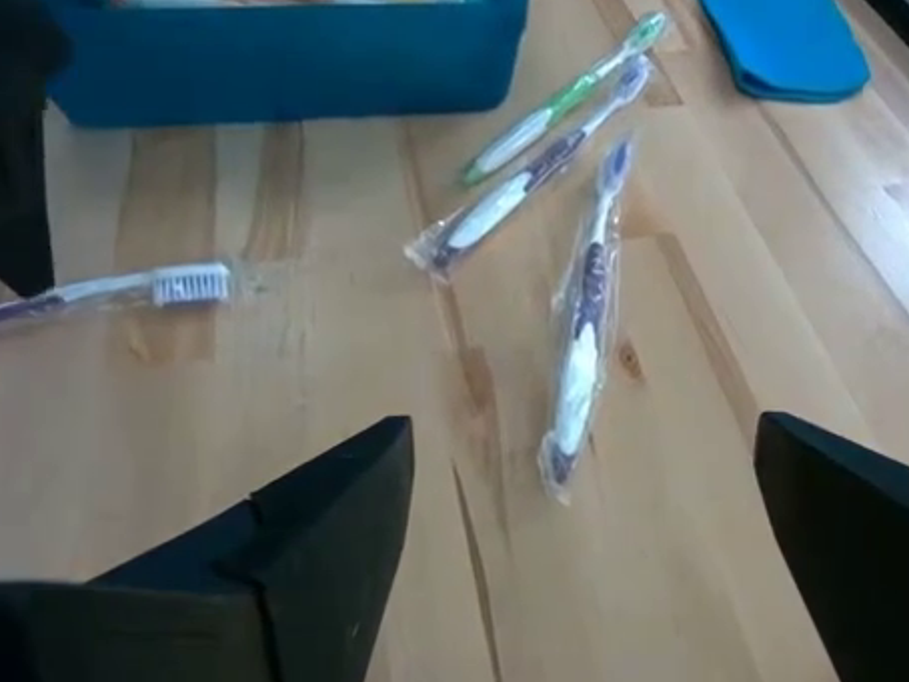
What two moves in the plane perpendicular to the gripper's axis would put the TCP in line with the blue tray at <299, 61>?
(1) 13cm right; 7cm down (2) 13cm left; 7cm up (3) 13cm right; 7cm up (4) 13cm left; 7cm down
(2) 13cm left; 7cm up

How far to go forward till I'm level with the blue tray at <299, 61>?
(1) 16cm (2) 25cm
(2) 25cm

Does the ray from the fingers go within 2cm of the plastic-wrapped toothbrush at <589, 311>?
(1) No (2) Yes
(1) No

